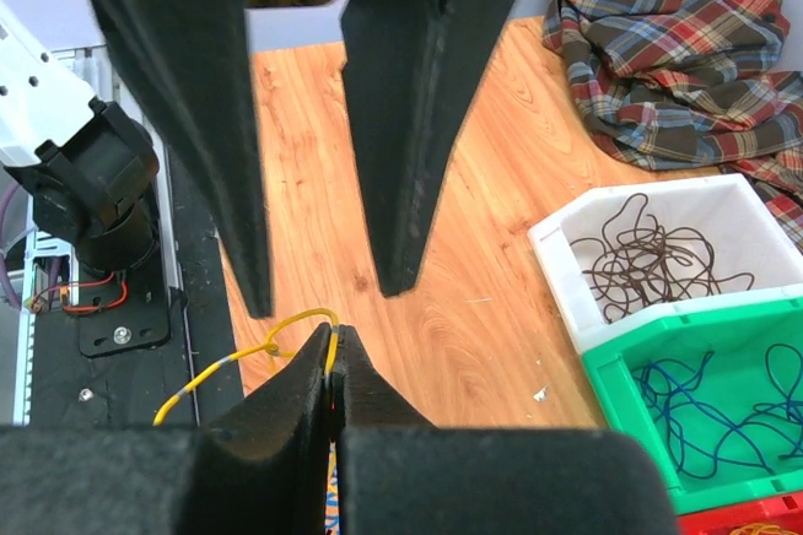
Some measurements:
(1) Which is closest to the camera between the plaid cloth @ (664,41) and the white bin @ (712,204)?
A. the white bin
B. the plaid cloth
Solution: A
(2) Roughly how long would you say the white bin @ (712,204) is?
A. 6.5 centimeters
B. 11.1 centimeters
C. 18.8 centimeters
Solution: C
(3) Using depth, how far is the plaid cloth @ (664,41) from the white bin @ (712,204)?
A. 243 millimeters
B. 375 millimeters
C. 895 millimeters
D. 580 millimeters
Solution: A
